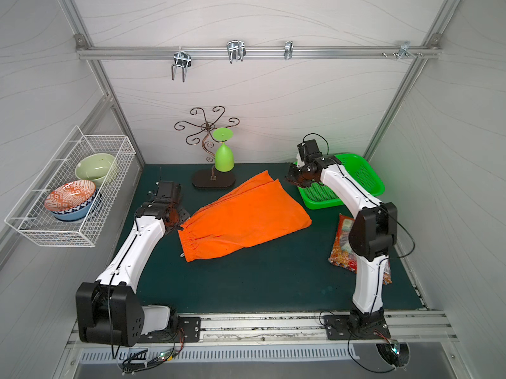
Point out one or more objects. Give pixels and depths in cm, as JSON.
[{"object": "dark metal scroll cup stand", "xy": [213, 178], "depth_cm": 115.0}, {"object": "green plastic goblet", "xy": [224, 161], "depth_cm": 94.0}]
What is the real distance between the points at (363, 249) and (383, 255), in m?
0.077
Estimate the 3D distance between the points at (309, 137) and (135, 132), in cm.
80.8
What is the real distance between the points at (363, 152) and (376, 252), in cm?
79.8
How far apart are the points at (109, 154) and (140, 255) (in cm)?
40.4
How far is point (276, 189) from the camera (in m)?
1.113
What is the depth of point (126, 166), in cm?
76.6
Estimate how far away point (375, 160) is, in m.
1.203
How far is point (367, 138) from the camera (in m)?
1.156
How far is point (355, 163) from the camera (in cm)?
114.9
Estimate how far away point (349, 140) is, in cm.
115.6
